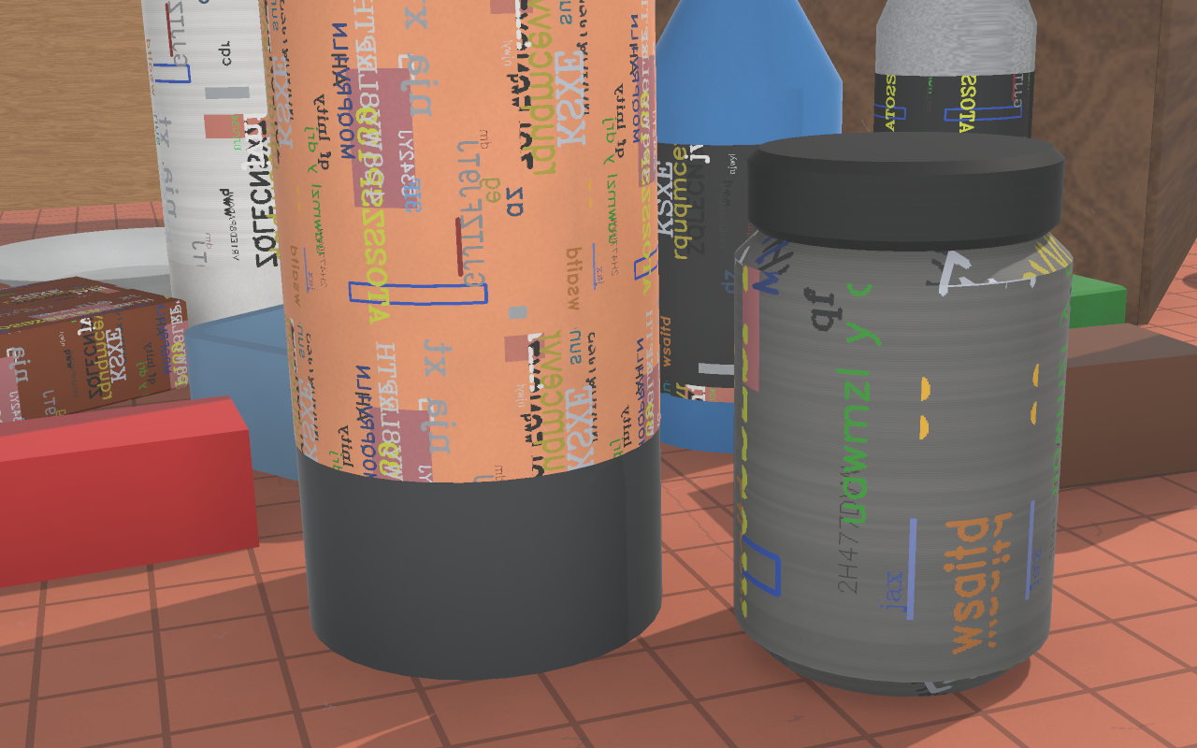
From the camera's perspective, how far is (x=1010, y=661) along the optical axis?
0.847ft

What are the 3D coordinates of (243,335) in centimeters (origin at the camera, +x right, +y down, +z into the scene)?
(-10.7, -1.2, 42.6)

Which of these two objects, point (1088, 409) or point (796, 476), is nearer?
point (796, 476)

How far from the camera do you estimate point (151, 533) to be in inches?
13.02

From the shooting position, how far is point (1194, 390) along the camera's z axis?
0.37m

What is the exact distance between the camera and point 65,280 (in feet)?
1.71

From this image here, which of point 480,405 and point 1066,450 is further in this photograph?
point 1066,450

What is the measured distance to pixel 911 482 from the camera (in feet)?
0.80

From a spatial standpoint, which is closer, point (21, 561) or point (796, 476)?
point (796, 476)

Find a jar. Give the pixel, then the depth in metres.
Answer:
[900,406], 0.241 metres

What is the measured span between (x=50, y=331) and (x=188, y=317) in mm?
58

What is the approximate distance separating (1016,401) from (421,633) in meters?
0.12

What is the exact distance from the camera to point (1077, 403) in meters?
0.36

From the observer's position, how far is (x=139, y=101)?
12.771 feet

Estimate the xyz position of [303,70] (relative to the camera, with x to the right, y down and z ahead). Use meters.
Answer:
(-0.052, -0.054, 0.252)

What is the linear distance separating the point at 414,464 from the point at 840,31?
0.36 metres

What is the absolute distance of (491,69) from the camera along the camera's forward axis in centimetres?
24.3

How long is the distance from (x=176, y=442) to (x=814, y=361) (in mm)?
159
